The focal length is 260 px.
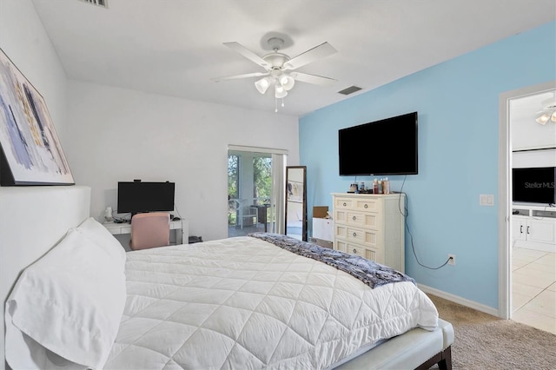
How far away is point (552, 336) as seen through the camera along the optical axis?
209 centimetres

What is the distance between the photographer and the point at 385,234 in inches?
120

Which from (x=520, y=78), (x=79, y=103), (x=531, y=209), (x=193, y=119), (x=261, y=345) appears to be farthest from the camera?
(x=531, y=209)

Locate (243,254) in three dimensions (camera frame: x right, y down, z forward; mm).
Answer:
(-272, 554, 2059)

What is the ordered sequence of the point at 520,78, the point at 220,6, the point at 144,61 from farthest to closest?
the point at 144,61, the point at 520,78, the point at 220,6

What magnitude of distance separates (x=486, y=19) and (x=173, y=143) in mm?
3843

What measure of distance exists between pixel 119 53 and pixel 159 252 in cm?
208

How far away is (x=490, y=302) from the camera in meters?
2.53

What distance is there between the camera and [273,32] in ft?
7.48

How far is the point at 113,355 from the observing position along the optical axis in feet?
2.95

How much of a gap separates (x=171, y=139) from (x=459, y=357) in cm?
407

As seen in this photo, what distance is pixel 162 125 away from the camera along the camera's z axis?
3.88 m

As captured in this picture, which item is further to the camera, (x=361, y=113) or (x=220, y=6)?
(x=361, y=113)

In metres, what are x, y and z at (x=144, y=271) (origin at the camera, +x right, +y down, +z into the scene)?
(-0.87, 0.56, 1.69)

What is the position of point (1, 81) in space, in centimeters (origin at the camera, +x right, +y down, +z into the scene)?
(-136, -51, 128)

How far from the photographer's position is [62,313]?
798 mm

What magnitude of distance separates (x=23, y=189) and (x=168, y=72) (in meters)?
2.61

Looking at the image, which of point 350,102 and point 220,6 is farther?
point 350,102

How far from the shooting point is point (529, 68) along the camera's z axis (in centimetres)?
232

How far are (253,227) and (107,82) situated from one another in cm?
493

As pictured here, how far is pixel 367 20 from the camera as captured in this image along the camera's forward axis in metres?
2.14

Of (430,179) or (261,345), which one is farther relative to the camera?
(430,179)

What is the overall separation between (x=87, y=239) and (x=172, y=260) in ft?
1.94
